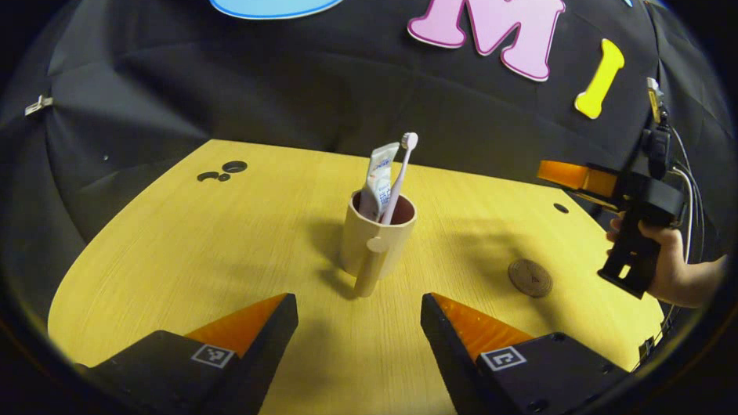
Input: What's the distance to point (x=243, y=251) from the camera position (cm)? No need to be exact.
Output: It's 28 cm away.
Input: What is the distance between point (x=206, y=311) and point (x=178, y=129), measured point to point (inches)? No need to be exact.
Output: Straight line: 20 in.
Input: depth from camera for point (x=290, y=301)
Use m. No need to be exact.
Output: 0.14 m, roughly.
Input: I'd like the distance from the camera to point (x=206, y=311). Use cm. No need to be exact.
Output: It's roughly 20 cm from the lens.
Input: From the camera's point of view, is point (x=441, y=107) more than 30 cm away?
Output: Yes
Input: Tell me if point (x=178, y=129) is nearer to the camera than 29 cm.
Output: No
